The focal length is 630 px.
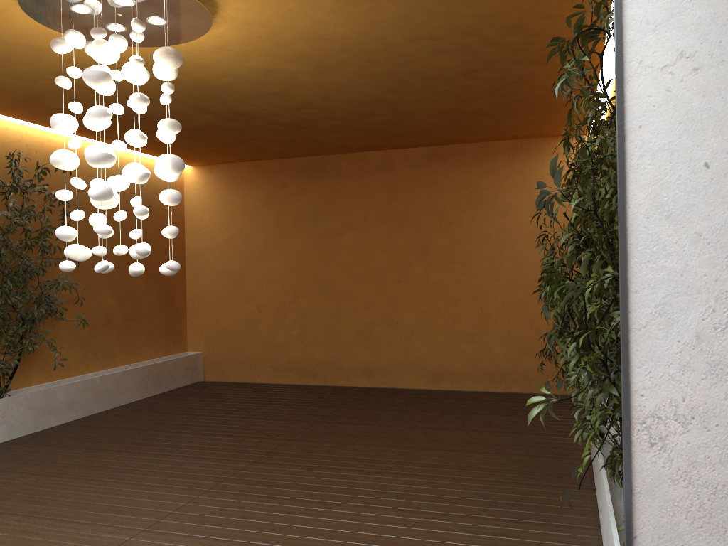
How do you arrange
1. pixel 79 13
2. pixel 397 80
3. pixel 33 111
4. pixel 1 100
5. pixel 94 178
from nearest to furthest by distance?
pixel 79 13
pixel 397 80
pixel 1 100
pixel 33 111
pixel 94 178

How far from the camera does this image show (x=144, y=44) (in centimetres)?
397

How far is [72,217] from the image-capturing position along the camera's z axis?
137 inches

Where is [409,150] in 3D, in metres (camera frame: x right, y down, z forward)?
(0.56, -1.53, 7.87)

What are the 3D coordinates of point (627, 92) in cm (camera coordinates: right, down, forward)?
(76, -52, 182)

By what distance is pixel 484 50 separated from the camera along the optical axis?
14.4 feet

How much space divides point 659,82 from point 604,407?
3.82 feet

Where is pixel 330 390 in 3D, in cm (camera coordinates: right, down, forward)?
(-42, 145, 779)

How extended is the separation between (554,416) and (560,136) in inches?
232

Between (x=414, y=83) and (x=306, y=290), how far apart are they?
3.81 m

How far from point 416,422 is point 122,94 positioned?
3.95m

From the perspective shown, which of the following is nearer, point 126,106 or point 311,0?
point 311,0

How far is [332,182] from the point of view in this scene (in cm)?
819

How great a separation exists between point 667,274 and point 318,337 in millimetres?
6690

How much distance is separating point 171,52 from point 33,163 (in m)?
3.69

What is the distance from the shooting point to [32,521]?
12.4ft

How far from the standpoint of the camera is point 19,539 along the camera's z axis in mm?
3528

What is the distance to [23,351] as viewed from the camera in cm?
580

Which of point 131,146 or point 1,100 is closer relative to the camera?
point 1,100

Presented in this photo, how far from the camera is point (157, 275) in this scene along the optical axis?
8249mm

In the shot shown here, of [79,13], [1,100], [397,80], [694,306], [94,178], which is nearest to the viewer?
[694,306]

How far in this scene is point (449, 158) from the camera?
7713 mm
